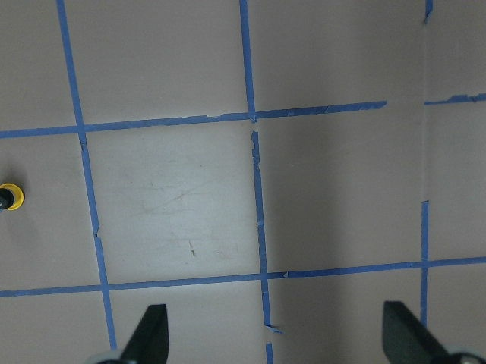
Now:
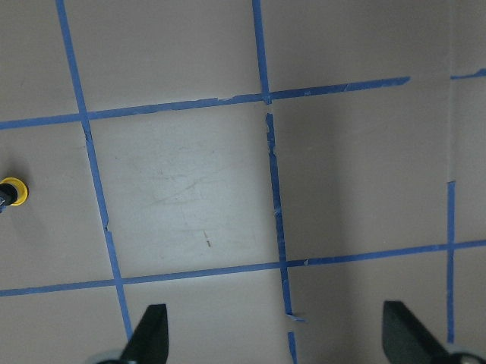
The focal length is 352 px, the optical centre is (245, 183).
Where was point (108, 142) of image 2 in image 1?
[102, 153]
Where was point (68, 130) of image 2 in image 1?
[65, 140]
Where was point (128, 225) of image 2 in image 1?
[117, 233]
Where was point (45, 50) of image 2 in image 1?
[48, 66]
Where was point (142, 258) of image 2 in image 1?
[129, 265]
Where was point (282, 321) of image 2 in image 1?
[261, 332]
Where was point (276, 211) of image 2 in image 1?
[258, 223]
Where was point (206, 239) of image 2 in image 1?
[191, 248]
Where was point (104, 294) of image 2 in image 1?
[90, 299]
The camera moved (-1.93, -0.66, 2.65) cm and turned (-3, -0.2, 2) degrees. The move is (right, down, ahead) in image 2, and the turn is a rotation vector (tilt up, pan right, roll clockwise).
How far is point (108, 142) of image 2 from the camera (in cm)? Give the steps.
Match in image 1: (102, 153)
Lens distortion: small
Without the rotation = (102, 153) rotated by (3, 0.2, -2) degrees = (101, 139)
Parallax in x = 101 - 108 = -7 px, too small to triangulate
Depth by eye ≈ 46.1 cm
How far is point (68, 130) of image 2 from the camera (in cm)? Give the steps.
Match in image 1: (65, 140)
Lens distortion: small
Without the rotation = (65, 140) rotated by (3, 0.2, -2) degrees = (64, 128)
Parallax in x = 64 - 68 = -4 px, too small to triangulate
Depth by eye ≈ 45.7 cm
